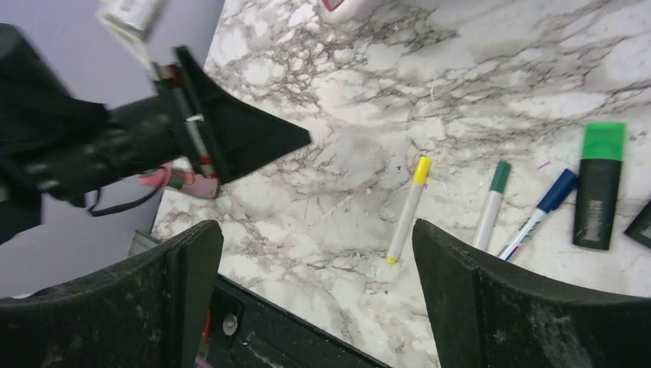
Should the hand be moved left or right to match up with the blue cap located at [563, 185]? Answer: Right, judging by the image.
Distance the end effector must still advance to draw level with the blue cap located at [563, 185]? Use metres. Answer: Looks like 0.101 m.
